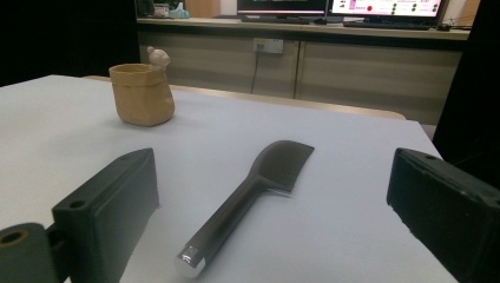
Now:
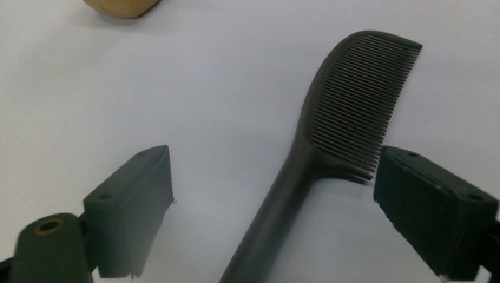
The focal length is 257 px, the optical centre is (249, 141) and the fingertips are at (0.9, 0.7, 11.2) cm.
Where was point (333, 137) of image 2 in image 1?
[270, 175]
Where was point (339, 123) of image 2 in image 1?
[273, 169]
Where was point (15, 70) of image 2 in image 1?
[50, 142]
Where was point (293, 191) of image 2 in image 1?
[245, 195]
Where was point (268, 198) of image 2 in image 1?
[230, 198]
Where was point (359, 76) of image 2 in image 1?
[284, 153]
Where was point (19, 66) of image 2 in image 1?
[53, 141]
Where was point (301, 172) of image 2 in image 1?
[251, 186]
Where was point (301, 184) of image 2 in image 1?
[251, 192]
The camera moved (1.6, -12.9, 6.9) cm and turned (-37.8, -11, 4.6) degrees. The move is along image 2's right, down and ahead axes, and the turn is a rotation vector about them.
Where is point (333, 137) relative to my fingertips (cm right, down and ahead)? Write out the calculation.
Same point in image 1: (270, 175)
Lens distortion: small
Corrected for the turn = (270, 175) rotated by (37.8, 11, -4.6) degrees = (326, -17)
Shift in y = -17 - 137 = -154 px
Pixels from centre = -17 - 141 = -158 px
Depth = (focal length · move down - pixels from centre · move ahead) / shift = (257 · (-12.9) - (-158) · 6.9) / (-154) = (-3315.3 - (-1090.2)) / (-154) = -2225.1 / (-154) = 14.4 cm
Right of the camera = (x - centre x) · depth / focal length = (333 - 249) · 14.4 / 257 = 4.7 cm
Down from the camera = (y - centre y) · depth / focal length = (137 - 141) · 14.4 / 257 = -0.2 cm
From the fingertips = (right, down, depth) - fingertips = (4.7, -0.2, 14.4) - (0.9, 0.7, 11.2) = (3.8, -0.9, 3.2) cm
Would the fingertips close on that exact spot? no
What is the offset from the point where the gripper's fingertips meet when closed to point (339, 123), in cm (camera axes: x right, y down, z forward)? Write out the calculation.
Same point in image 1: (273, 169)
Lens distortion: small
Corrected for the turn = (273, 169) rotated by (37.8, 11, -4.6) degrees = (330, -26)
Shift in y = -26 - 123 = -149 px
Pixels from centre = -26 - 141 = -167 px
Depth = (focal length · move down - pixels from centre · move ahead) / shift = (257 · (-12.9) - (-167) · 6.9) / (-149) = (-3315.3 - (-1152.3)) / (-149) = -2163 / (-149) = 14.5 cm
Right of the camera = (x - centre x) · depth / focal length = (339 - 249) · 14.5 / 257 = 5.1 cm
Down from the camera = (y - centre y) · depth / focal length = (123 - 141) · 14.5 / 257 = -1.0 cm
From the fingertips = (right, down, depth) - fingertips = (5.1, -1.0, 14.5) - (0.9, 0.7, 11.2) = (4.2, -1.7, 3.3) cm
Would the fingertips close on that exact spot? no
